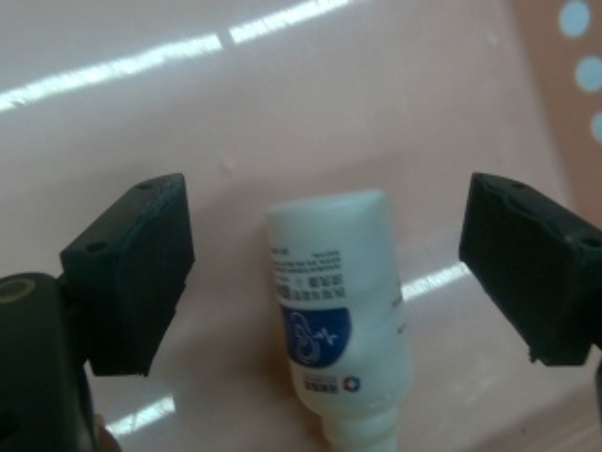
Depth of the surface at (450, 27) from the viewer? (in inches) 4.8 inches
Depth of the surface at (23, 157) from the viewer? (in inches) 4.2 inches
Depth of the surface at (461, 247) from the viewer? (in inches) 3.8 inches
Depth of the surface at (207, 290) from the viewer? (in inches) 4.5 inches
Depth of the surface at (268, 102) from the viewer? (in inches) 4.5 inches
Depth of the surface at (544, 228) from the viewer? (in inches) 2.8 inches
